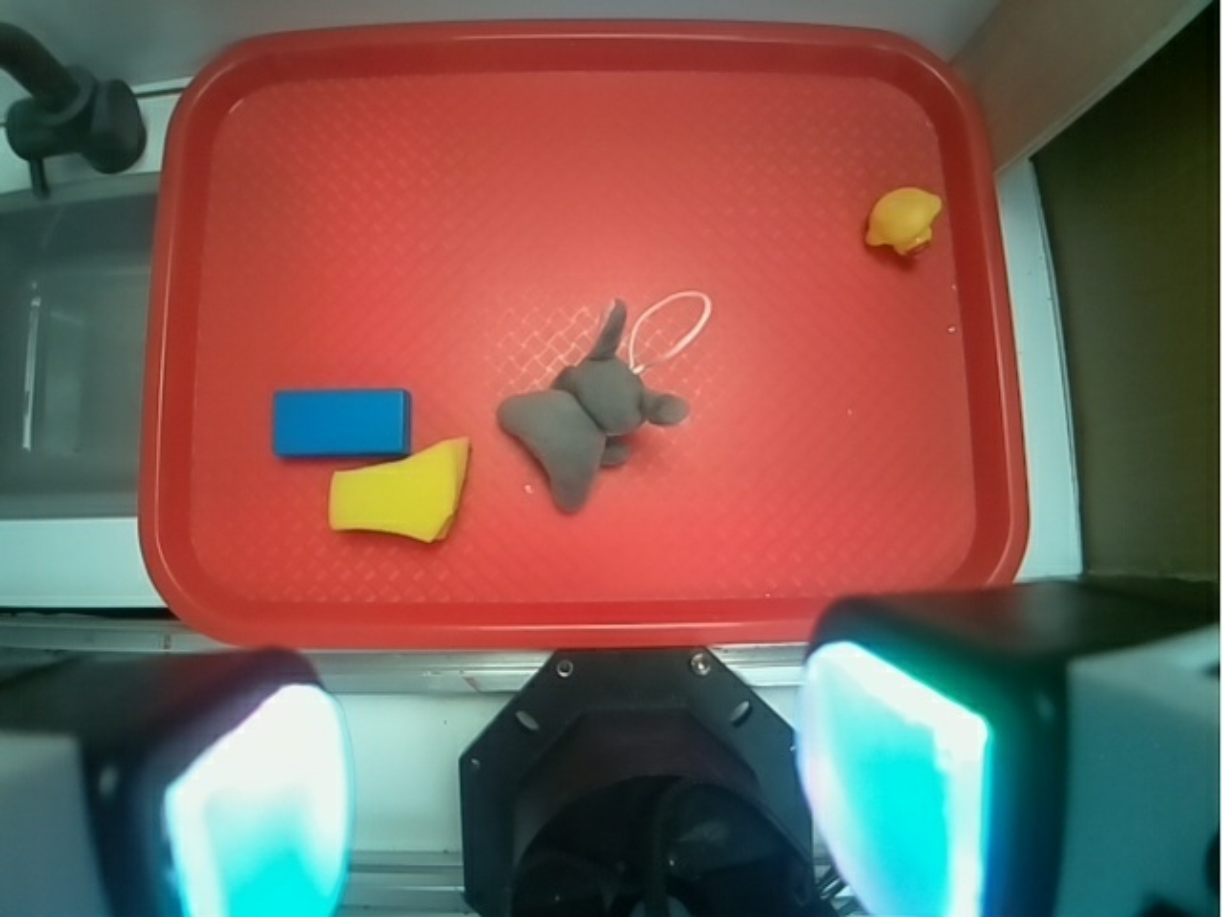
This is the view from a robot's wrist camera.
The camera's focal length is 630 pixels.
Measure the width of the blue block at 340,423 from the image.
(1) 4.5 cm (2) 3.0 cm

2

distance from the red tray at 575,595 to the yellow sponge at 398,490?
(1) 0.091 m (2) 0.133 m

1

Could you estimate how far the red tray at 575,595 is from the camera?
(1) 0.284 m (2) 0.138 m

1

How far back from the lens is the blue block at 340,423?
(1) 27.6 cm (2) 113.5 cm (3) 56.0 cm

1

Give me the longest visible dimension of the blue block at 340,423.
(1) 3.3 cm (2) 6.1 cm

2

